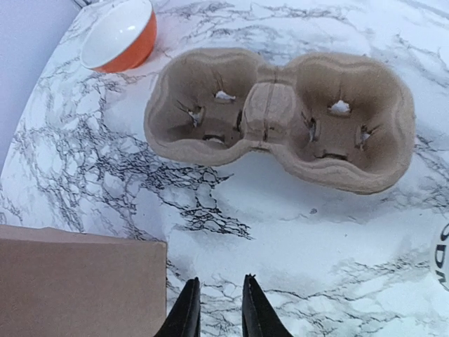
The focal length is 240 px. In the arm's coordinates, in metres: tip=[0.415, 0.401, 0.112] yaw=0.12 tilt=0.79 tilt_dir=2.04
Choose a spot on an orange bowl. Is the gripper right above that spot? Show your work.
Orange bowl: pixel (119, 35)
Spot straight below the gripper: (261, 262)
Offset right in the image ≈ -0.173 m
Offset up in the image ≈ 0.285 m
Image right, in the arm's axes = (cos(yaw), sin(yaw)) = (cos(0.12), sin(0.12)) = (0.993, 0.120)
Image up, in the arm's axes = (-sin(yaw), cos(yaw)) = (-0.120, 0.993)
Move = offset right × image right + offset up × image up = -0.173 × (0.993, 0.120) + 0.285 × (-0.120, 0.993) = (-0.206, 0.262) m
Goal = tip + move = (0.415, 0.401) + (-0.206, 0.262) = (0.209, 0.663) m
Distance to move = √((-0.206)² + 0.262²) = 0.333 m
Lined up (within 0.02 m)? 0.333 ≥ 0.02, so no
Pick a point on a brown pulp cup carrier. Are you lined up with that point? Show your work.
Brown pulp cup carrier: pixel (281, 119)
Spot straight below the gripper: (261, 262)
Offset right in the image ≈ 0.026 m
Offset up in the image ≈ 0.100 m
Image right, in the arm's axes = (cos(yaw), sin(yaw)) = (cos(0.12), sin(0.12)) = (0.993, 0.120)
Image up, in the arm's axes = (-sin(yaw), cos(yaw)) = (-0.120, 0.993)
Move = offset right × image right + offset up × image up = 0.026 × (0.993, 0.120) + 0.100 × (-0.120, 0.993) = (0.014, 0.102) m
Goal = tip + move = (0.415, 0.401) + (0.014, 0.102) = (0.429, 0.503) m
Distance to move = √(0.014² + 0.102²) = 0.103 m
Lined up (within 0.02 m)? 0.103 ≥ 0.02, so no
